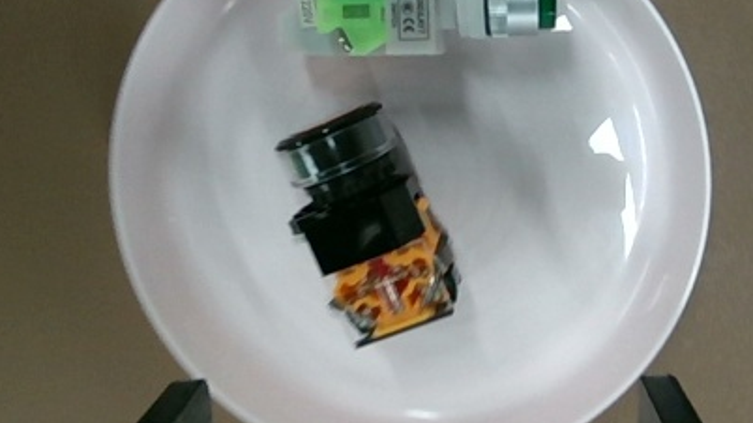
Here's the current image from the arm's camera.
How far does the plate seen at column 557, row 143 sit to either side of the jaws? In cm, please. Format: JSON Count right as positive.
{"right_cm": 3.8}
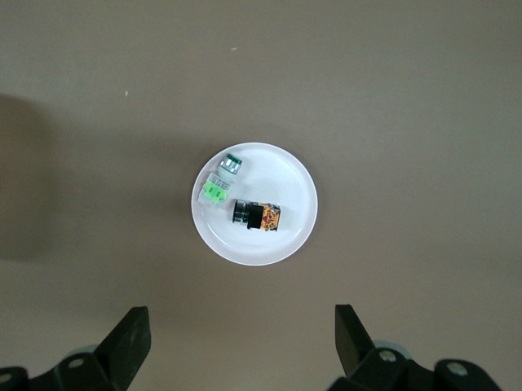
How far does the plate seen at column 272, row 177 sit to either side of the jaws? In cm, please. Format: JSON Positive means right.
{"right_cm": 2.8}
